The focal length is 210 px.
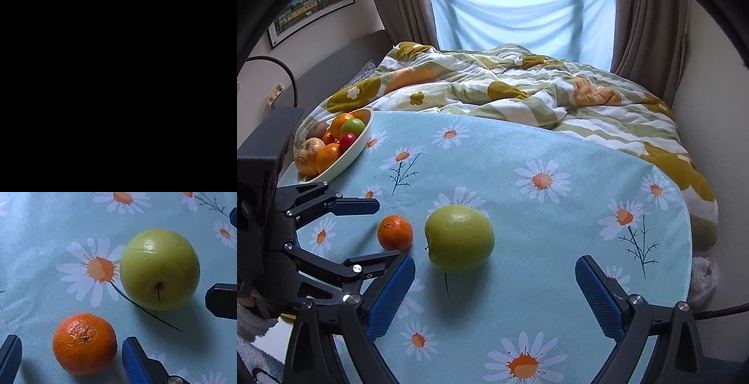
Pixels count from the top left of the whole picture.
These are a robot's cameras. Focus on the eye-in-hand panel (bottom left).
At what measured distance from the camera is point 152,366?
92mm

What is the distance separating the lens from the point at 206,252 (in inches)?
7.79

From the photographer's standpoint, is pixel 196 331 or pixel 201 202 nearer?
pixel 196 331

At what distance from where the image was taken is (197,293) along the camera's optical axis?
0.171 meters

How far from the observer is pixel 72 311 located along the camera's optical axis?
14.0 cm

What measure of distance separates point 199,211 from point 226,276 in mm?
88

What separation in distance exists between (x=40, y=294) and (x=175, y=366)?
107 millimetres

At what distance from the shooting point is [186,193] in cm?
24.4

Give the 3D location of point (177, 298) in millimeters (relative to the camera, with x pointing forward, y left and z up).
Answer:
(127, -36, -6)

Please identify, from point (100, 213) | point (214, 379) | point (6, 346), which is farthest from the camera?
point (100, 213)

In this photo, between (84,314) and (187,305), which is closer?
(84,314)

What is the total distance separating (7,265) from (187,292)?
12.8 cm

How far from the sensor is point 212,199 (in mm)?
254

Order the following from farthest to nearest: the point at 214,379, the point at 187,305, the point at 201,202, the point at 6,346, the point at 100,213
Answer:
1. the point at 201,202
2. the point at 100,213
3. the point at 187,305
4. the point at 214,379
5. the point at 6,346

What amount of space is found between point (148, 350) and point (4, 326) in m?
0.098

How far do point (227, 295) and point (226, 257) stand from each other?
0.437 ft

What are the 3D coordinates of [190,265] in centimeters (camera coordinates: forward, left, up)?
(12.3, -4.4, 1.3)

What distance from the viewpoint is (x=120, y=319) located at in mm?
145

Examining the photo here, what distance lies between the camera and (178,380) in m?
0.081

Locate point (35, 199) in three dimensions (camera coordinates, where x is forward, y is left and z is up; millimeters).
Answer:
(184, 79, 88)

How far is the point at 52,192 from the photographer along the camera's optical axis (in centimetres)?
19.4

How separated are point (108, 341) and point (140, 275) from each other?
1.64 inches

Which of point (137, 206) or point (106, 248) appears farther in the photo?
point (137, 206)
